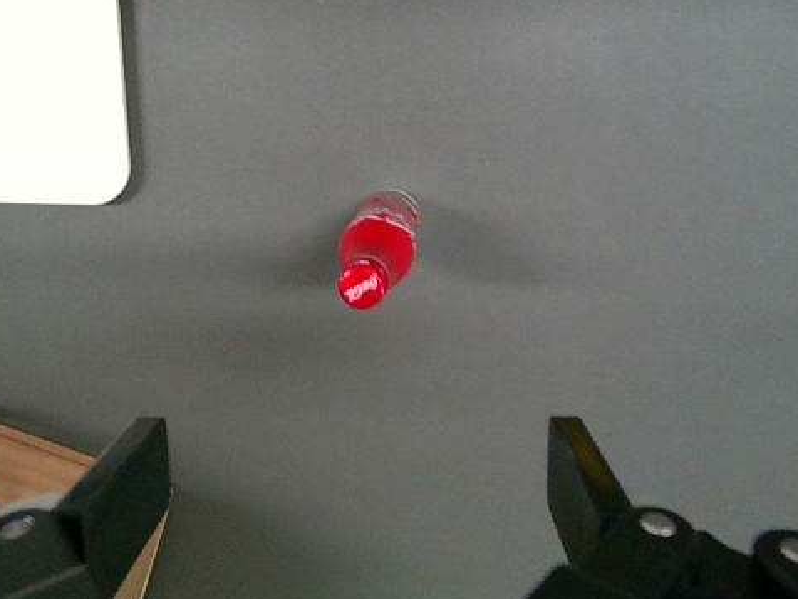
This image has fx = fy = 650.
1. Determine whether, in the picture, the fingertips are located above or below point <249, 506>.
above
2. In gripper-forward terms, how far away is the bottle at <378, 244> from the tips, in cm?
25.1cm
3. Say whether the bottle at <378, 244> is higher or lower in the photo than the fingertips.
higher
